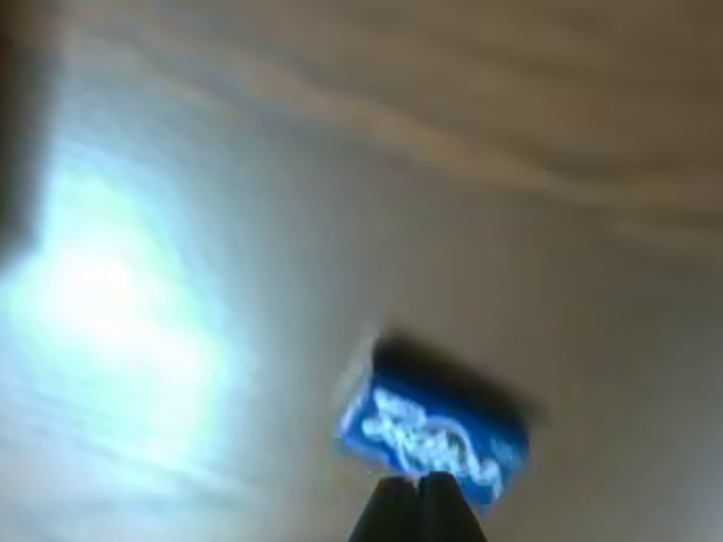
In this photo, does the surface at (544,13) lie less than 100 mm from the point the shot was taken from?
no
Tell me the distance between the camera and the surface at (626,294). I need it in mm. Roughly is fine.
around 276 mm
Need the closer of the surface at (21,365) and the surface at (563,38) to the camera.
the surface at (563,38)
